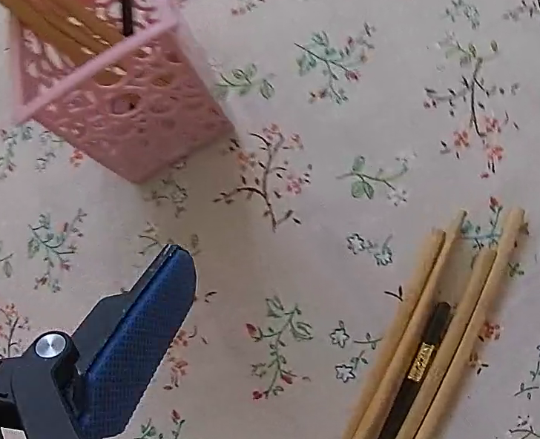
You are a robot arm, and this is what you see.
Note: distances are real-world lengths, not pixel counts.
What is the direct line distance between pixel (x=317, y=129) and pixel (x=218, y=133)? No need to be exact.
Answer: They're about 0.05 m apart.
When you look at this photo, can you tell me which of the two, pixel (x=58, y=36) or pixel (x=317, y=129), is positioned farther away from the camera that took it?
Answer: Pixel (x=317, y=129) is farther.
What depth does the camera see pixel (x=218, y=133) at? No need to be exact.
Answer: Maybe 0.25 m.
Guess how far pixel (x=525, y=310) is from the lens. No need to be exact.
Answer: Somewhere near 0.20 m.
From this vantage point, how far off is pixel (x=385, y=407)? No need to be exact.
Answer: The camera is 0.20 m from pixel (x=385, y=407).
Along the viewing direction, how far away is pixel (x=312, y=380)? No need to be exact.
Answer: Approximately 0.22 m.
